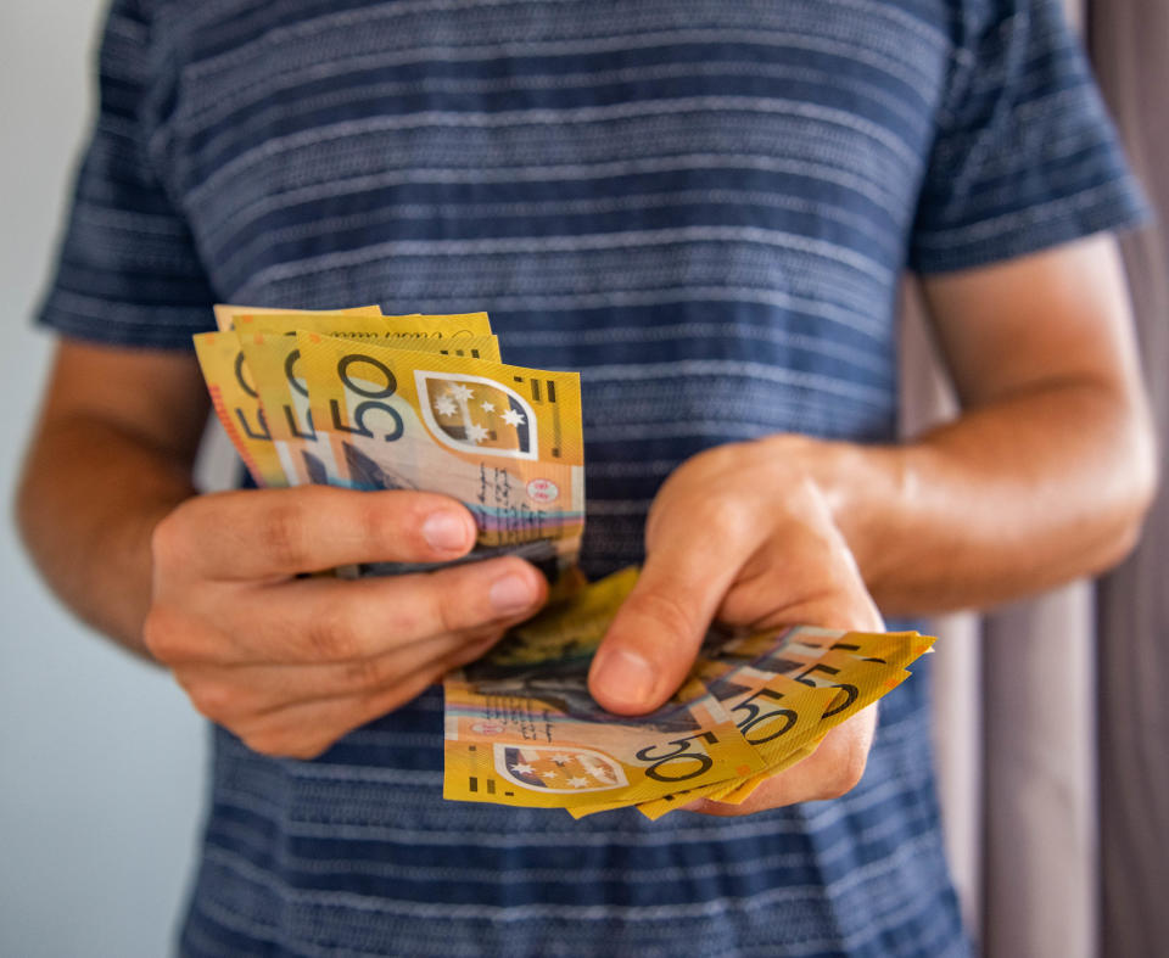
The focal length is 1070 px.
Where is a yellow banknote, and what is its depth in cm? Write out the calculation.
Pixel: (580, 743)
Edges: (446, 735), (755, 752)
Apparent size = √((755 - 446)² + (752 - 735)²) = 309 px
Actual size ≈ 6.5 cm
Depth = focal length · actual size / apparent size = 1070 · 6.5 / 309 = 22.5 cm
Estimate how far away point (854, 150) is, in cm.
31.9
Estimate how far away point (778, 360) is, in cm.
31.3
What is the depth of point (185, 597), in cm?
27.0
